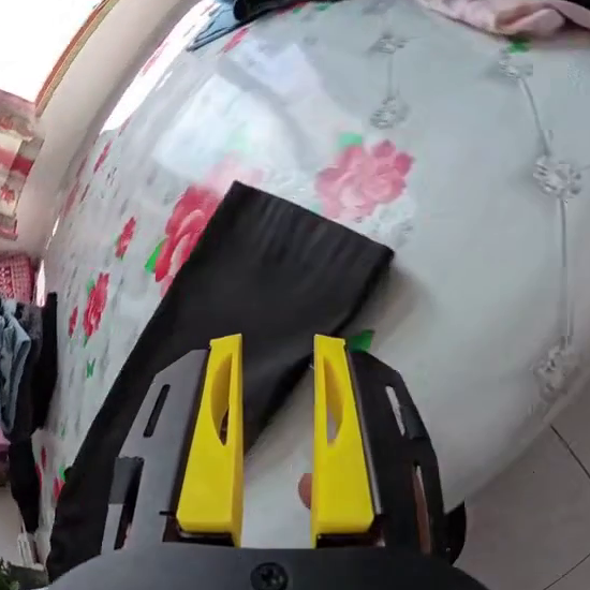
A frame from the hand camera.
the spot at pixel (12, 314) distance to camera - 23.4 inches.
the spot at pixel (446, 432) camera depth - 5.6 inches.
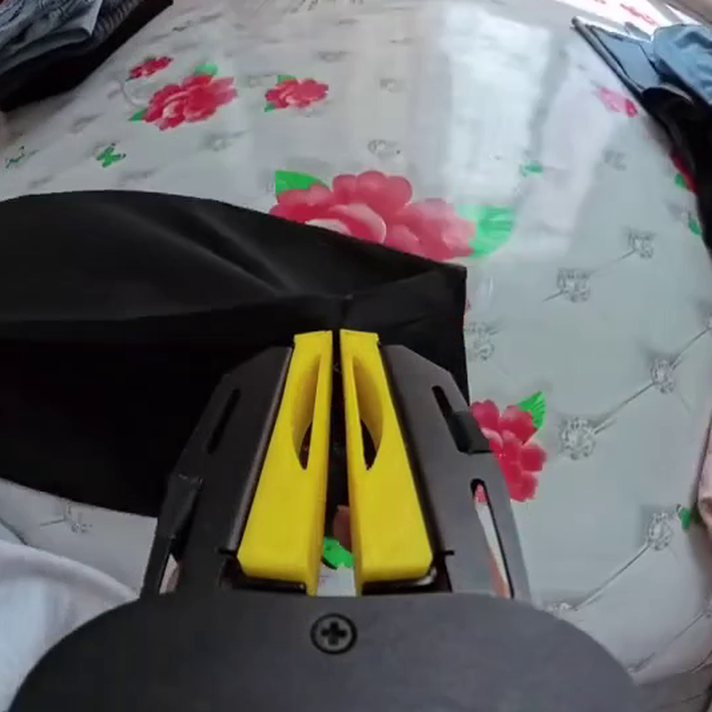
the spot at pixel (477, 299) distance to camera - 11.8 inches.
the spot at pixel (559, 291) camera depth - 11.9 inches.
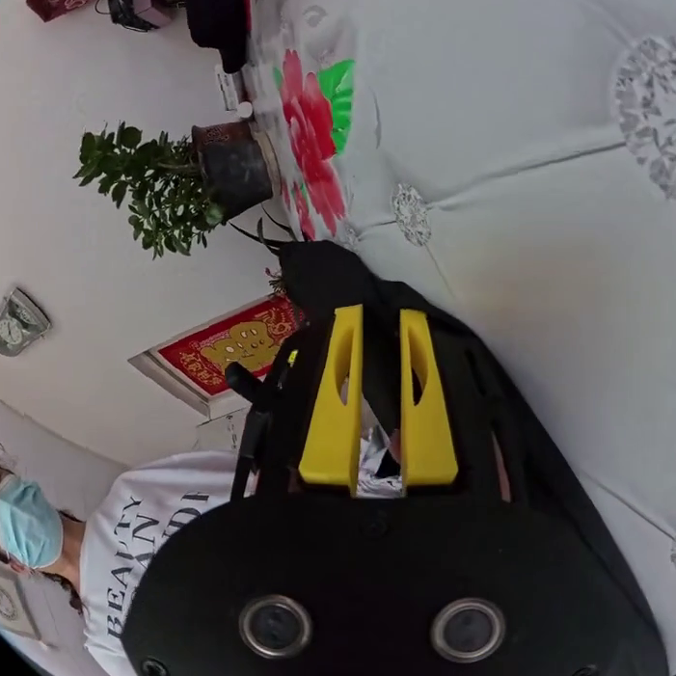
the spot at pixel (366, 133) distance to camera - 4.7 inches.
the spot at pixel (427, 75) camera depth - 2.4 inches.
